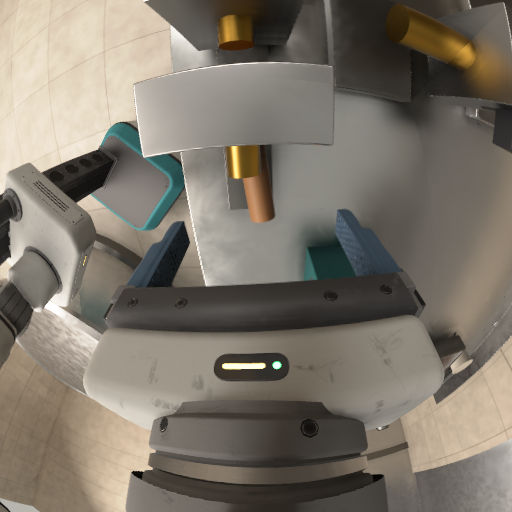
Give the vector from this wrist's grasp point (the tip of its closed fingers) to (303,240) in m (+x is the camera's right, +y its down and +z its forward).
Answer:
(0.085, -0.007, 0.252)

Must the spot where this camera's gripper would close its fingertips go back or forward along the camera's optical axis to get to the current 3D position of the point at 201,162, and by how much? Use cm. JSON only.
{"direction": "forward", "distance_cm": 17.2}

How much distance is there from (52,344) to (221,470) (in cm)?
198.3

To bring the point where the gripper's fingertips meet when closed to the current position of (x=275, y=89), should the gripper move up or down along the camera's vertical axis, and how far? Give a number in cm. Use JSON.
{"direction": "up", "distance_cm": 8.6}

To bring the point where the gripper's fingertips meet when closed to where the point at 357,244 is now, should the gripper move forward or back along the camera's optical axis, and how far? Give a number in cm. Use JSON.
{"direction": "back", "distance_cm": 4.4}

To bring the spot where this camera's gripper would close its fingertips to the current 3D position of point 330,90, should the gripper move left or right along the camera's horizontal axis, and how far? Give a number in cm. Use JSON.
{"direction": "right", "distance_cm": 4.6}

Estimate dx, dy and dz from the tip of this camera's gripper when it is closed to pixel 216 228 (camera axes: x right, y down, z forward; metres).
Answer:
(-0.075, -0.028, 0.240)

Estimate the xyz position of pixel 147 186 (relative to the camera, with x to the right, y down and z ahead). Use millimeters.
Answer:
(-499, -319, 927)

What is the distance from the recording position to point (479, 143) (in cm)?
26.6

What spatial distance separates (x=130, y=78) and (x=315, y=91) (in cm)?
131.2

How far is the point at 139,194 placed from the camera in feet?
3.108

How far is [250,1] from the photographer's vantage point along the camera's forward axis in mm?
97

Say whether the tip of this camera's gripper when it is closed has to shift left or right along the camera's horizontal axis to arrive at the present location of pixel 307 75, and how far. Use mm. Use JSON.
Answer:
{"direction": "right", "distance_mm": 30}

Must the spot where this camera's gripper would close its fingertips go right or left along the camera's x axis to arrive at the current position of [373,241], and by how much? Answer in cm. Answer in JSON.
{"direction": "right", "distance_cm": 6.2}

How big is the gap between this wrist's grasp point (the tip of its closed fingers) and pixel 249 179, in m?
0.151

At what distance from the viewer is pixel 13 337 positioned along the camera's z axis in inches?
9.82

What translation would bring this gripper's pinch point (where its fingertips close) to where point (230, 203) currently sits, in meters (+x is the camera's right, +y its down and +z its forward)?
(-0.043, -0.060, 0.184)

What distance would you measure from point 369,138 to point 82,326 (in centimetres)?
136.7

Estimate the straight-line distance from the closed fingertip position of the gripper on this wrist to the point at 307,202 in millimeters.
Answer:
236

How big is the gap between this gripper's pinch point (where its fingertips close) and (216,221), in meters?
0.247
